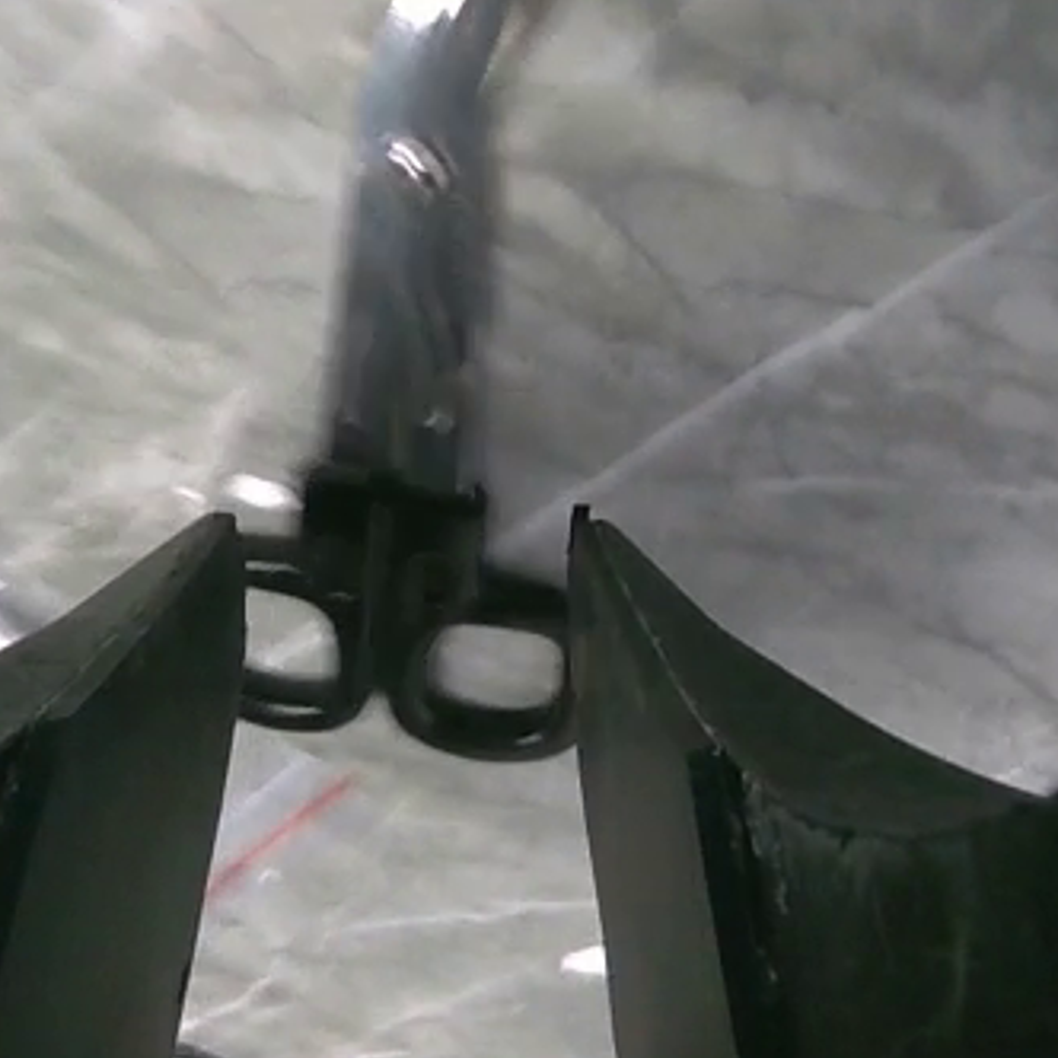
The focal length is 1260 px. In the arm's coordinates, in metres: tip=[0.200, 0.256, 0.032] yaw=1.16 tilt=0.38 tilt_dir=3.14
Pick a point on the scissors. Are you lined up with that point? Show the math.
Scissors: at (384, 552)
Where the gripper would land: (426, 472)
Offset right in the picture ≈ -0.006 m
Offset up in the picture ≈ -0.012 m
Picture right, in the arm's axes = (cos(yaw), sin(yaw)) = (cos(1.16), sin(1.16)) = (0.399, 0.917)
Picture up, in the arm's axes = (-sin(yaw), cos(yaw)) = (-0.917, 0.399)
Move = offset right × picture right + offset up × picture up = -0.006 × (0.399, 0.917) + (-0.012) × (-0.917, 0.399) = (0.009, -0.010) m
Target = tip + move = (0.200, 0.256) + (0.009, -0.010) = (0.209, 0.246) m
Length of the move = √(0.009² + (-0.010)²) = 0.013 m
Lined up (within 0.02 m)? 0.013 < 0.02, so yes
